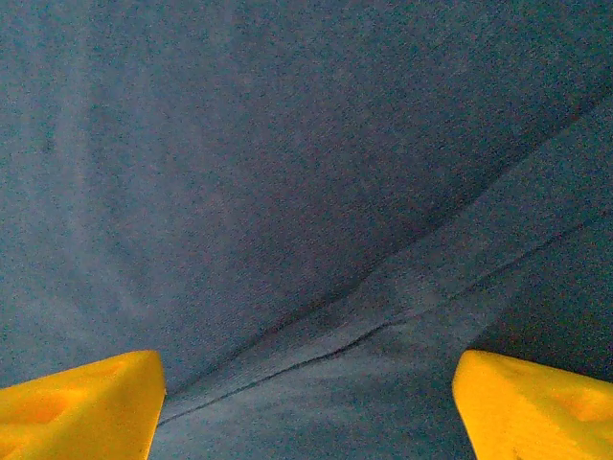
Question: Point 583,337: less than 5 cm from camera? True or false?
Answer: False

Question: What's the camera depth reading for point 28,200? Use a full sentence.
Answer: In this image, the depth of point 28,200 is roughly 15 cm.

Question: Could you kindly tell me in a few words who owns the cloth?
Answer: Can't tell from the photo.

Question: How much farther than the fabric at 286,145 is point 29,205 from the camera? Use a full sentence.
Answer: Along the viewing axis, point 29,205 lies beyond the fabric at 286,145 by 6 cm.

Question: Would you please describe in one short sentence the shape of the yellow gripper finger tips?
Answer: They are blocky and taper toward blunt, rounded ends.

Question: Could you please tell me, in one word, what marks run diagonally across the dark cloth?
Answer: Creases

